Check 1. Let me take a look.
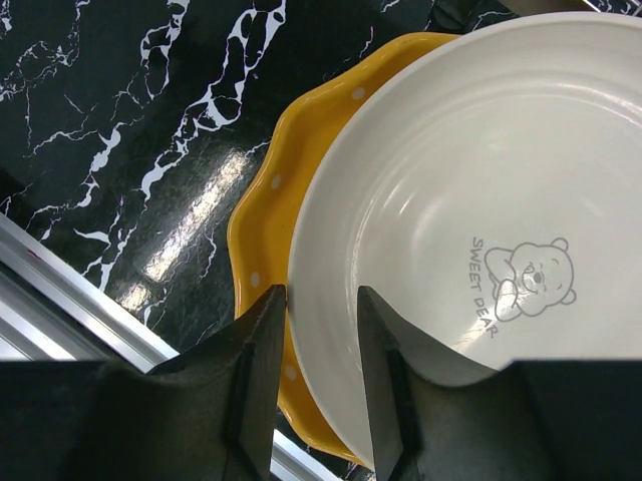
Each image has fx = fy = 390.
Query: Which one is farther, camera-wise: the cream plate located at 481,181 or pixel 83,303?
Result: Pixel 83,303
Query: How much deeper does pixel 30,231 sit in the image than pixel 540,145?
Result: 9cm
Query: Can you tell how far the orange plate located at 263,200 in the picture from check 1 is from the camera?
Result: 16cm
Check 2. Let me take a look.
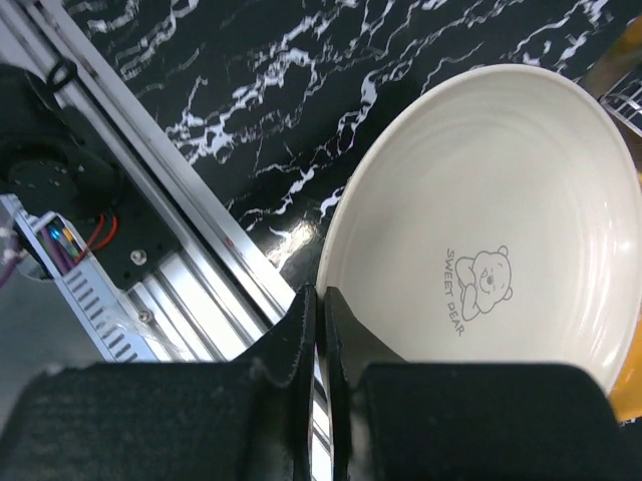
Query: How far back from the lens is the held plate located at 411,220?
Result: 16cm
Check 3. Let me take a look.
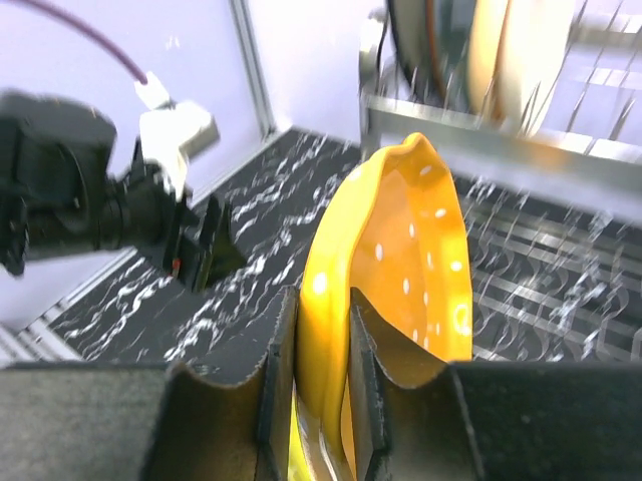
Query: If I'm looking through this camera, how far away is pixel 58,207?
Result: 27cm
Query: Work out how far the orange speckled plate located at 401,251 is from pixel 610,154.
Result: 16cm
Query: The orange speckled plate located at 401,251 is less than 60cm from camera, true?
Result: Yes
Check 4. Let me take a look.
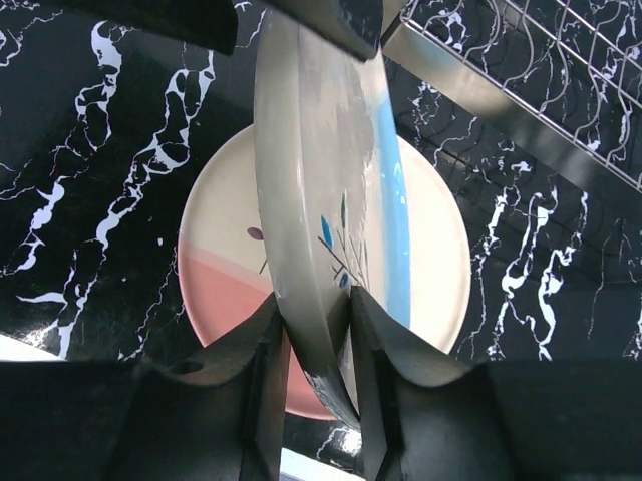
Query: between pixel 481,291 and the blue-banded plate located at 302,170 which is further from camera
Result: Pixel 481,291
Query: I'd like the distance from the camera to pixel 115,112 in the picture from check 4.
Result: 25cm
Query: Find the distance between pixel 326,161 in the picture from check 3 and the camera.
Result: 91cm
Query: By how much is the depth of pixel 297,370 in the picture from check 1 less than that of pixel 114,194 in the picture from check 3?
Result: 14cm
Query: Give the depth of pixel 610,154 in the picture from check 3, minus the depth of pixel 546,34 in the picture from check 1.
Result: 12cm
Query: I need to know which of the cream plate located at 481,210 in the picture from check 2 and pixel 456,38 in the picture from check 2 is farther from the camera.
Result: Pixel 456,38 in the picture from check 2
